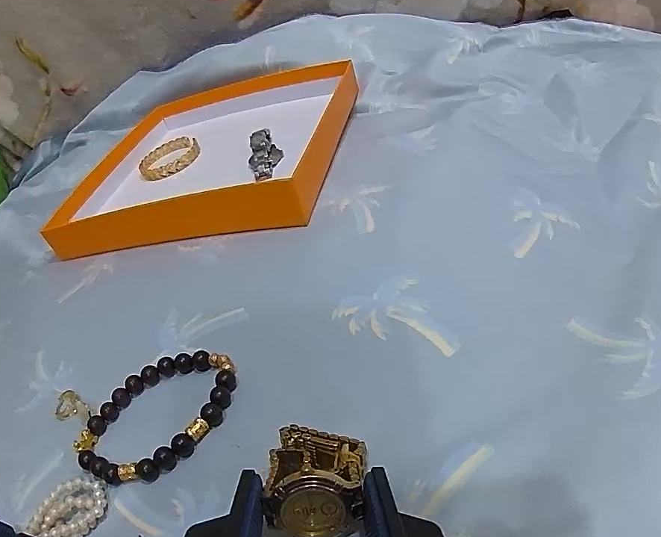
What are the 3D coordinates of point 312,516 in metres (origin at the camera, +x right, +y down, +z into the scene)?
(-0.005, 0.064, 0.108)

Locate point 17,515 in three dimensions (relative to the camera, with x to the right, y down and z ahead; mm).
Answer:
(-130, 93, 137)

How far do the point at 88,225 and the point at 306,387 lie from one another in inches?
8.22

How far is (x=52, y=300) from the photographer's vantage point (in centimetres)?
26.7

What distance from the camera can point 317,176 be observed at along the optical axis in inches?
10.80

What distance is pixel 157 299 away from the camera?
0.232 metres

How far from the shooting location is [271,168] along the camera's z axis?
0.318 meters

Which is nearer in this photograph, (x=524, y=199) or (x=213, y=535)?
(x=213, y=535)

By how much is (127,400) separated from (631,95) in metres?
0.388

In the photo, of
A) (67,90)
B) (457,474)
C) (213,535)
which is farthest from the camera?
(67,90)

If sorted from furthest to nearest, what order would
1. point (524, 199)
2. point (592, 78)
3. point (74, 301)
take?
point (592, 78) → point (74, 301) → point (524, 199)

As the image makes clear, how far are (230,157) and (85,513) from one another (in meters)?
0.288

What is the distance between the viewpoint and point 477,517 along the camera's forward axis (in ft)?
0.358

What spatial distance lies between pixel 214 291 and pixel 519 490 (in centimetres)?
16.6

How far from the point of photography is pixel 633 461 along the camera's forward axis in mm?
109

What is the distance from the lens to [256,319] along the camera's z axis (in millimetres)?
200

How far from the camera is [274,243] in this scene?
0.246 meters

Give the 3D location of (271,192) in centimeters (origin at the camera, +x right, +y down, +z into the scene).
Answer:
(-3.1, -4.1, 24.3)

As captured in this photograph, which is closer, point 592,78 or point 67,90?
point 592,78

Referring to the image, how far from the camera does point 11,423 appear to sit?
18.2 cm

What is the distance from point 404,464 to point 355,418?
2.5 centimetres

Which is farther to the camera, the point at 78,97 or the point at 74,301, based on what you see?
the point at 78,97

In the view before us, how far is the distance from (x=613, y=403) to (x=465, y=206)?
5.23 inches
